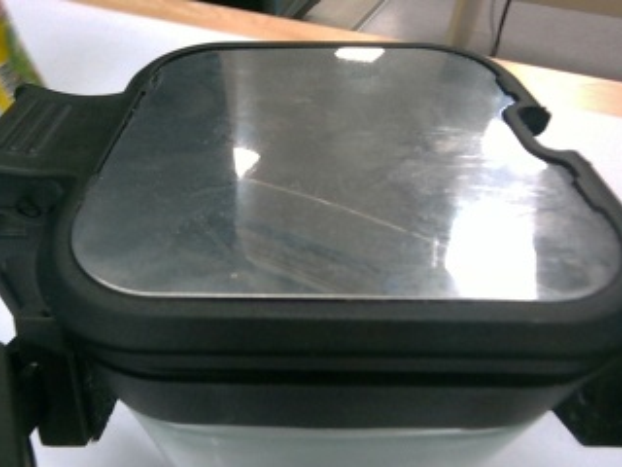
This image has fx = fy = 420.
Operator: Which is at less depth: the point at (609, 125) or the point at (395, 327)? Answer in JSON.
Robot: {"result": "point at (395, 327)"}
Operator: dist the point at (150, 448) to the point at (395, 327)? Report lengths in inches. Answer in JSON.
Robot: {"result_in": 4.6}
Operator: please estimate depth for the point at (238, 320)
Report lengths in inches. Answer in JSON.
Robot: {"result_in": 2.4}
